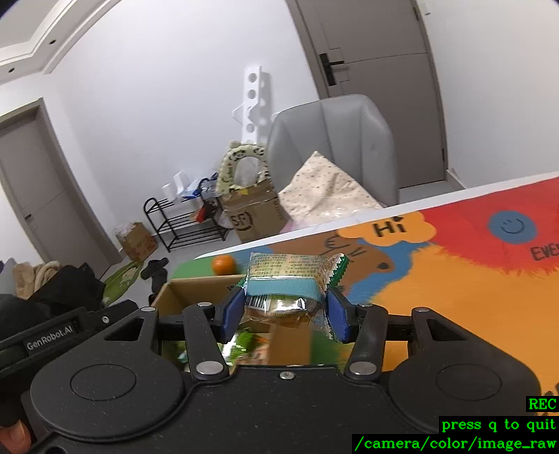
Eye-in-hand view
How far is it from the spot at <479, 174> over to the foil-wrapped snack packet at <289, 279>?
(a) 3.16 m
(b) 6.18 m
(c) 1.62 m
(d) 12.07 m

(c)

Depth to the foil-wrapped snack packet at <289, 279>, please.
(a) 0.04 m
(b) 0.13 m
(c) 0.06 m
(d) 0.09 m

(b)

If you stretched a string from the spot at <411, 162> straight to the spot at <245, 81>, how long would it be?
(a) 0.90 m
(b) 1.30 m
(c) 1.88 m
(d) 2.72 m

(b)

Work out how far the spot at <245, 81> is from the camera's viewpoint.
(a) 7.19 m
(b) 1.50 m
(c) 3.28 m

(b)

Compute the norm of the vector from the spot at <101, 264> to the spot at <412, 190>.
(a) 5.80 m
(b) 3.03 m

(b)

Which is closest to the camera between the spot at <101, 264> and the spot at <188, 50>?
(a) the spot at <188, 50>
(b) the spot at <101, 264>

(a)

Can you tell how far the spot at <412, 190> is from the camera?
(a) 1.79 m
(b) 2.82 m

(a)

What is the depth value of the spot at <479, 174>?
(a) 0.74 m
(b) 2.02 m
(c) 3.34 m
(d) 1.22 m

(d)

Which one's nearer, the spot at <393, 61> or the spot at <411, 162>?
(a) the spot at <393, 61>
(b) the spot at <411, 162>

(a)

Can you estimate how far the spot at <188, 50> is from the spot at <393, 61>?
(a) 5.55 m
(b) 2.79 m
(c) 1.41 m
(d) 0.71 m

(c)

